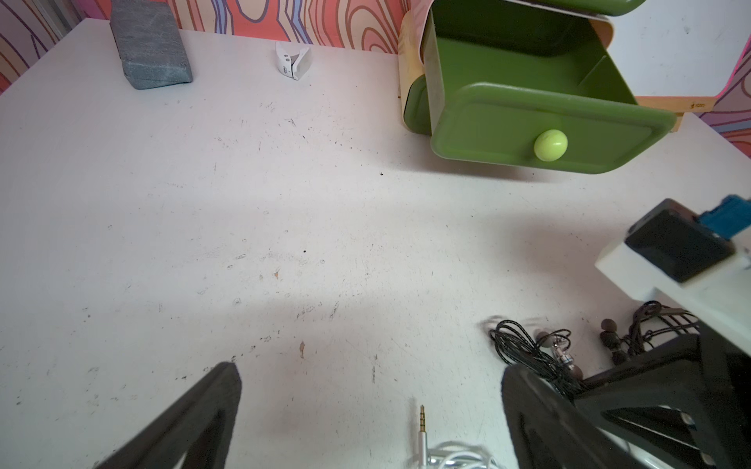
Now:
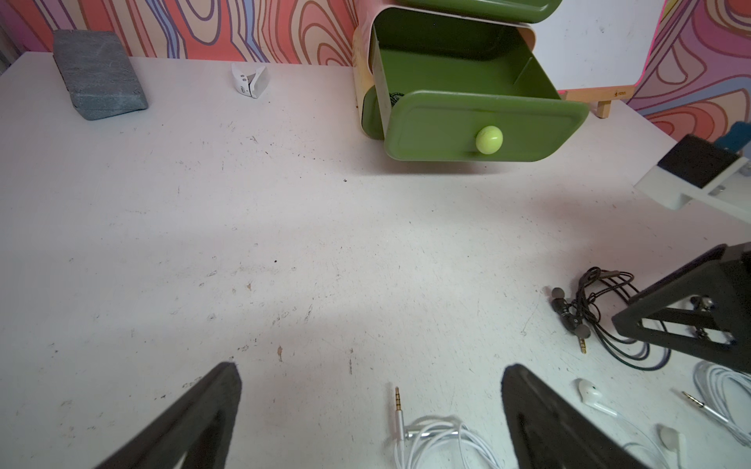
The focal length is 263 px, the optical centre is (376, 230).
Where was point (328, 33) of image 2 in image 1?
[375, 16]
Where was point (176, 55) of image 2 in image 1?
[223, 31]
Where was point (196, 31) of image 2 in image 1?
[244, 7]
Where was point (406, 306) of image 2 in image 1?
[437, 317]
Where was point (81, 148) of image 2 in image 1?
[128, 116]
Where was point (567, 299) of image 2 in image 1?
[619, 333]
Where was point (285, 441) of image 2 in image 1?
[301, 444]
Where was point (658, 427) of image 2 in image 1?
out of view
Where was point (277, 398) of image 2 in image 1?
[296, 396]
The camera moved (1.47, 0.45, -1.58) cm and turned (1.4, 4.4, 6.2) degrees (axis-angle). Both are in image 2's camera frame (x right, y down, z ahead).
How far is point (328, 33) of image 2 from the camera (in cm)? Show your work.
Same point in image 1: (375, 16)
Lens distortion: small, but non-square pixels can throw off triangulation
Depth: about 48.6 cm
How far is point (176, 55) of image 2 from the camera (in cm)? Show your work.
Same point in image 1: (223, 31)
Lens distortion: small, but non-square pixels can throw off triangulation
Depth: about 45.0 cm
